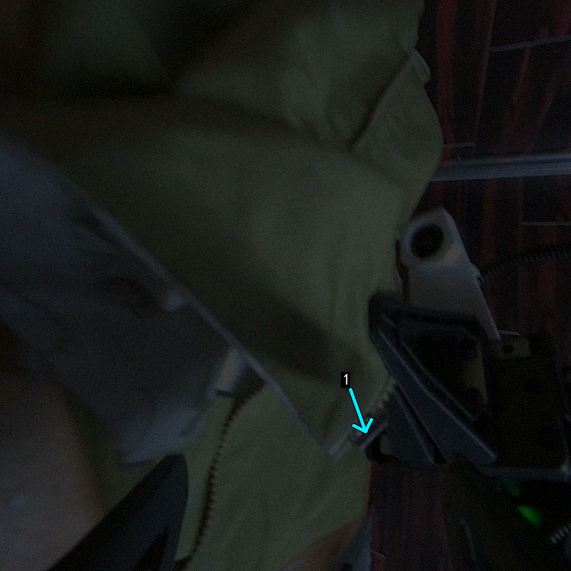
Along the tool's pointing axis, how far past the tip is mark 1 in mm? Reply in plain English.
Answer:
Close to 25 millimetres.
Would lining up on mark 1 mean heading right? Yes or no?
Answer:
yes
